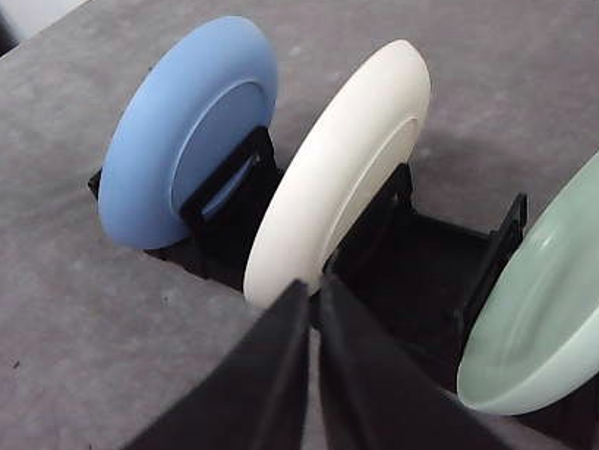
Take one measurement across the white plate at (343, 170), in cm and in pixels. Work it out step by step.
Real span ≈ 17.8 cm
Edge pixels: (247, 300), (421, 57)
Apparent span = √((421 - 247)² + (300 - 57)²) = 299 px
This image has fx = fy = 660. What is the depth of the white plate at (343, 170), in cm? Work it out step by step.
Depth = focal length × real span / apparent span = 660 × 17.8 / 299 = 39.3 cm
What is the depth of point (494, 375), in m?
0.383
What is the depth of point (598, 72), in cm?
62.2
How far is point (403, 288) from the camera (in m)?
0.483
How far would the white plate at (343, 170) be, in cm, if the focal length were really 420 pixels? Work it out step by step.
Depth = focal length × real span / apparent span = 420 × 17.8 / 299 = 25.0 cm
